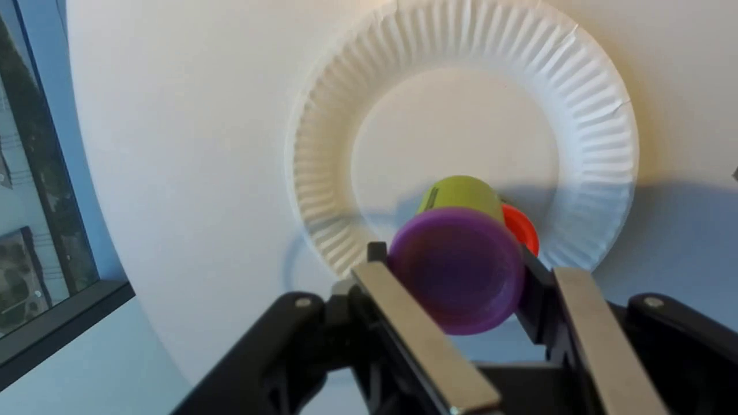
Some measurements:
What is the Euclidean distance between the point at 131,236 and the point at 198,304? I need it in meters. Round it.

0.08 m

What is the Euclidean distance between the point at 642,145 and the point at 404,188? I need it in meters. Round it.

0.15 m

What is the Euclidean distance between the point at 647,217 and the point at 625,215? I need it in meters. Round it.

0.03 m

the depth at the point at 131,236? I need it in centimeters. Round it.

36 cm

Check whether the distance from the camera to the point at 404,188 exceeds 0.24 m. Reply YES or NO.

YES

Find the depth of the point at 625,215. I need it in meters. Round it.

0.26 m

